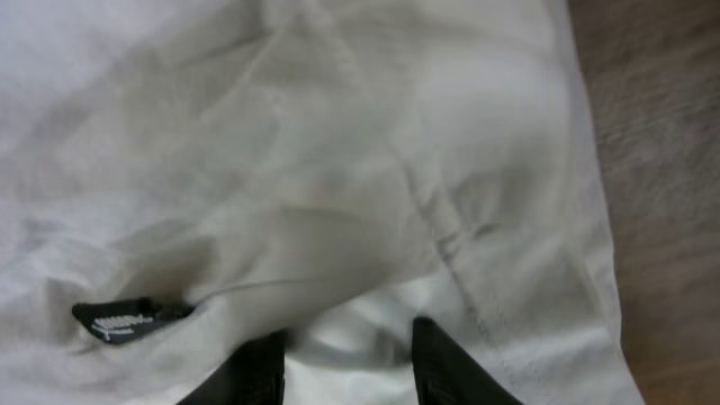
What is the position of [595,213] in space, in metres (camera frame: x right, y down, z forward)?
(0.051, 0.003, 0.078)

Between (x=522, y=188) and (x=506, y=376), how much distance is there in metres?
0.057

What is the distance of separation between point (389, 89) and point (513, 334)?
7.0 cm

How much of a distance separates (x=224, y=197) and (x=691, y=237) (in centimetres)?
10.4

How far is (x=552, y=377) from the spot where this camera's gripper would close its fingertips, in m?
0.057

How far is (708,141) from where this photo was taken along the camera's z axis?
7.0 cm

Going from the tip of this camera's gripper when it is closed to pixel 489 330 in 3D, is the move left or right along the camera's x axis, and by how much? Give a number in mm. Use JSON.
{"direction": "right", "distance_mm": 34}

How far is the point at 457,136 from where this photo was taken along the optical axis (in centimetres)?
7.2

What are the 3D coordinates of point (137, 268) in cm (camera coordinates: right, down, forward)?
(-5.2, 1.6, 8.7)

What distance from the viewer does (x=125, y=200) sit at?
79 millimetres

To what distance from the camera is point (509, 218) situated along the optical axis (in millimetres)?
79

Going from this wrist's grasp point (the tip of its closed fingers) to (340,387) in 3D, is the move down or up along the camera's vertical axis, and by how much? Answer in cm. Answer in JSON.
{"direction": "down", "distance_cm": 1.8}

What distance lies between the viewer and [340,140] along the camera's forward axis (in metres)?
0.073

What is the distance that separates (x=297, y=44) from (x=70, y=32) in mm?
40

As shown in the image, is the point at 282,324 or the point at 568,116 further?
the point at 282,324

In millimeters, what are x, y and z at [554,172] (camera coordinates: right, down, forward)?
(40, -6, 73)

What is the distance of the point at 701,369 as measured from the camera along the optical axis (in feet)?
0.335

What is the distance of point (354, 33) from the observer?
0.064 meters

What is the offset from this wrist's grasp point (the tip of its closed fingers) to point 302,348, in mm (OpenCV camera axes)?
(-14, 4, 2)

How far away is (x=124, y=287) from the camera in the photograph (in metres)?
0.089

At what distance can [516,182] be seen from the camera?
75 millimetres

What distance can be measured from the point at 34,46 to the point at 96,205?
0.032 metres

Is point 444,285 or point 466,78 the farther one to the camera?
point 444,285

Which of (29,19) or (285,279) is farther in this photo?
(285,279)

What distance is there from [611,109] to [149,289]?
0.108 m
